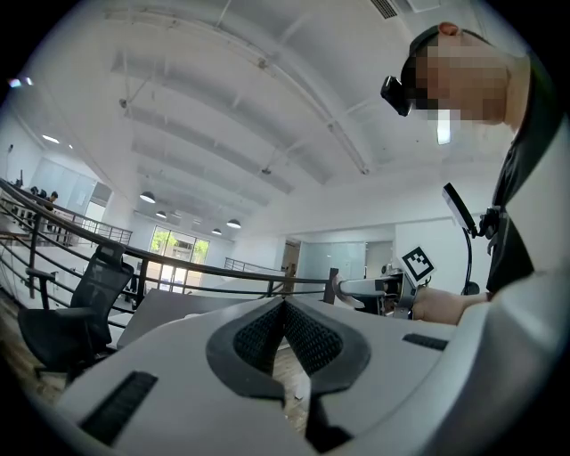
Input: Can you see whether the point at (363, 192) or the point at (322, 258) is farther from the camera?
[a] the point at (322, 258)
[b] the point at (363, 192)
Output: [a]
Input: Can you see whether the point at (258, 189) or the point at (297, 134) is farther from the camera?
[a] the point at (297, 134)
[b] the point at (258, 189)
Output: [b]
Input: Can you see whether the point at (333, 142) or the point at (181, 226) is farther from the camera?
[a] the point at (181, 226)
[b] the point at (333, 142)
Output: [a]
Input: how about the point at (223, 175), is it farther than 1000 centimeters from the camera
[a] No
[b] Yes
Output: [a]
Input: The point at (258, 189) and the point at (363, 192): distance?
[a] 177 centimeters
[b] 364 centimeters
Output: [b]
